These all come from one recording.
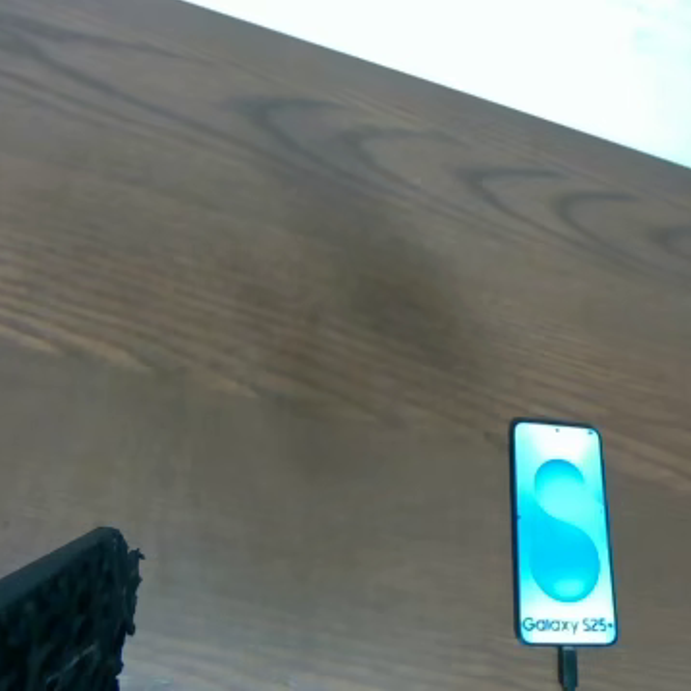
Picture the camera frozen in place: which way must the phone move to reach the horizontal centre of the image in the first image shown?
Left
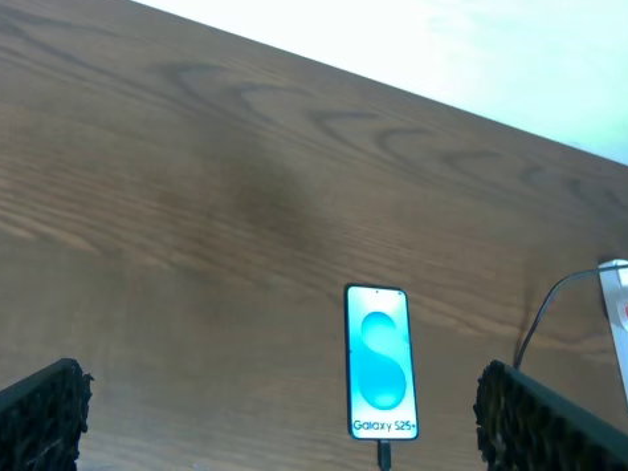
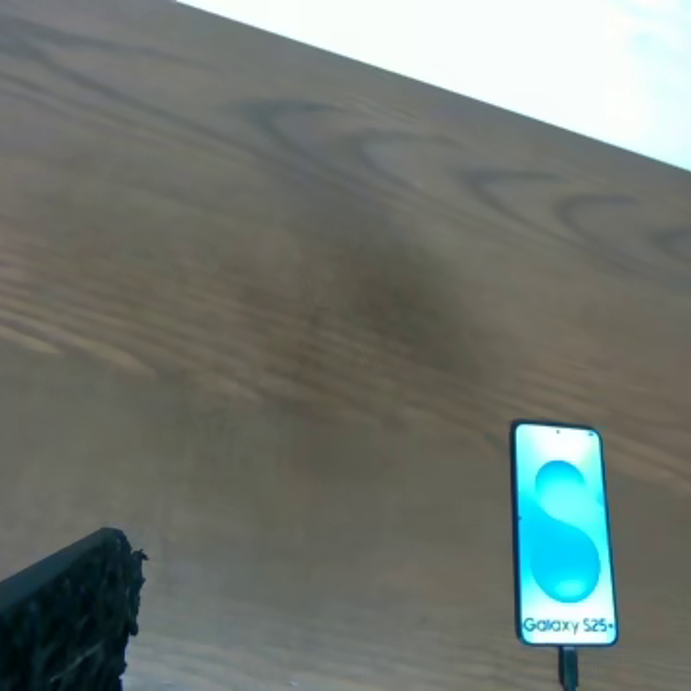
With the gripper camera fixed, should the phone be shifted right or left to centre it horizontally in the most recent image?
Left
